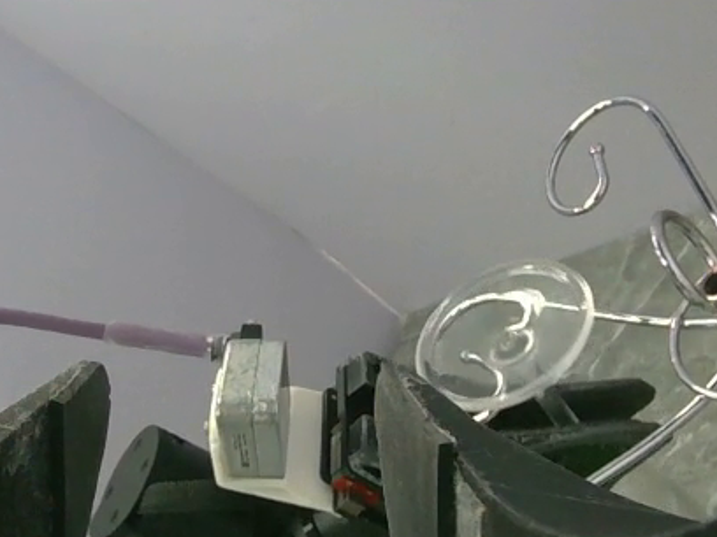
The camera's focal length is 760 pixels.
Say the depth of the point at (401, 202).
I'd say 898 millimetres.
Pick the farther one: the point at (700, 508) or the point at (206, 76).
The point at (206, 76), I'd say.
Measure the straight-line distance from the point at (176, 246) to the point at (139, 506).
610 millimetres or so.
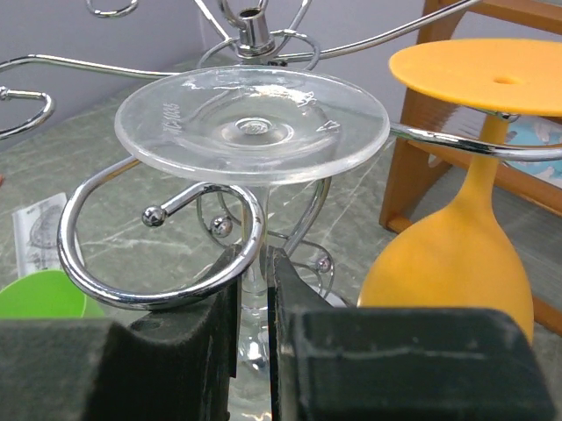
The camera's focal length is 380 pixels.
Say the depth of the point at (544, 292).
I'd say 425 millimetres.
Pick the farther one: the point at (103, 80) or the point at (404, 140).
The point at (103, 80), I'd say.
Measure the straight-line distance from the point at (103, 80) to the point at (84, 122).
113 millimetres or so.
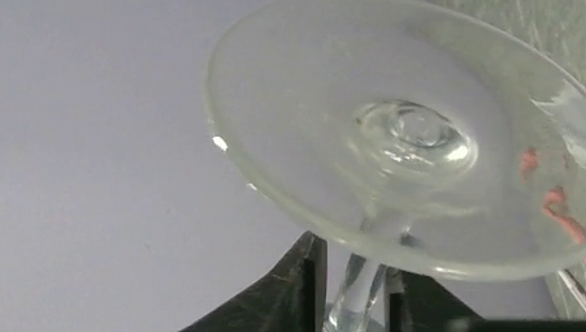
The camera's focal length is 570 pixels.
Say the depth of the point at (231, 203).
I'd say 737 millimetres.
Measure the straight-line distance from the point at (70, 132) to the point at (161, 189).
143 millimetres or so.
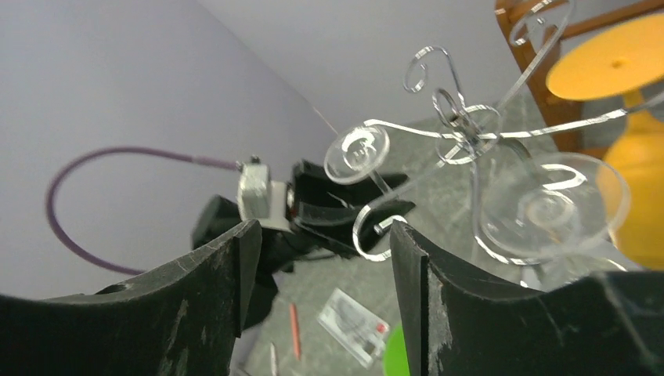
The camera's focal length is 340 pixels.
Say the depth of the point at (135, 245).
I'd say 703 millimetres.
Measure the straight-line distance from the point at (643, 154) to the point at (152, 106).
824 millimetres or so.
